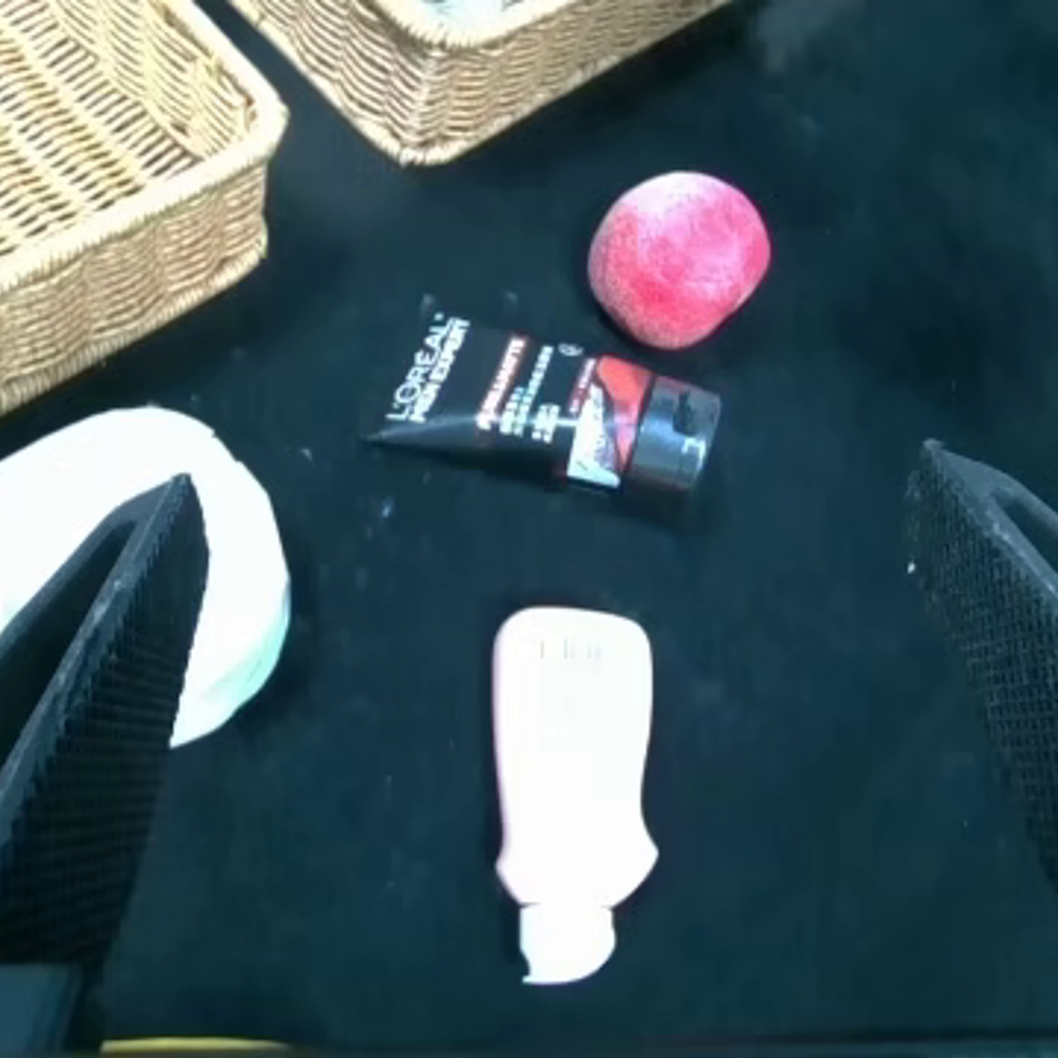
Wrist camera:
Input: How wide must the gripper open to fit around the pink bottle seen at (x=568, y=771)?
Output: I'd estimate 0.047 m.
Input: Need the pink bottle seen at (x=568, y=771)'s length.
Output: I'd say 0.114 m.
